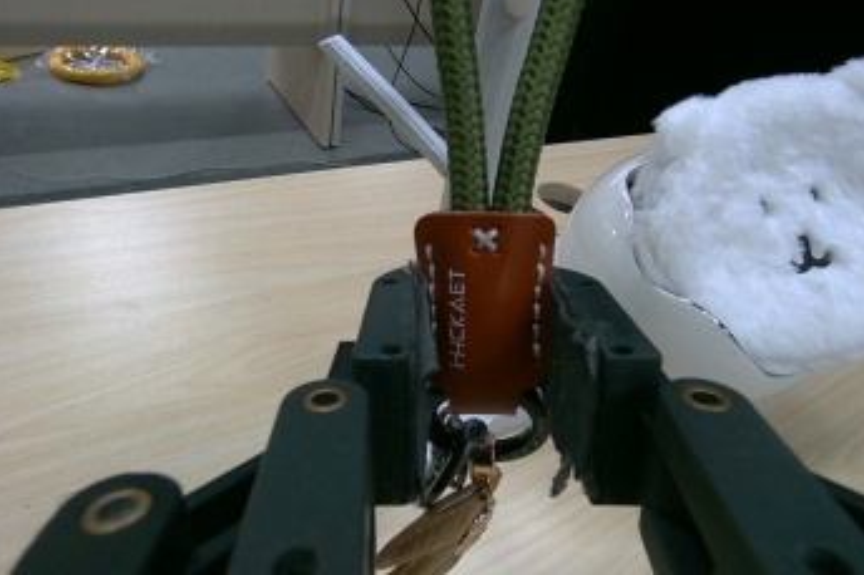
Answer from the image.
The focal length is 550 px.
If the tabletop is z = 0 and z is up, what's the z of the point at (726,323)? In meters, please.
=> 0.09 meters
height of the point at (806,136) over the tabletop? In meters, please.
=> 0.14 meters
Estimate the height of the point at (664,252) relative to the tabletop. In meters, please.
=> 0.10 meters
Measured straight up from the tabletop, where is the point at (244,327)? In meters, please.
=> 0.00 meters
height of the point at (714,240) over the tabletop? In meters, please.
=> 0.11 meters
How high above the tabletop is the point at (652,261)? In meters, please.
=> 0.10 meters
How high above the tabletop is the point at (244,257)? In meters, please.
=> 0.00 meters
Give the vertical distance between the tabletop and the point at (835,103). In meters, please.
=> 0.16 meters
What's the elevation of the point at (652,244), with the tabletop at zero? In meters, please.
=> 0.10 meters
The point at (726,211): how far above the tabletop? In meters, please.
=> 0.12 meters
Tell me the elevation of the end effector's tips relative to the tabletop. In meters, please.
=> 0.14 meters
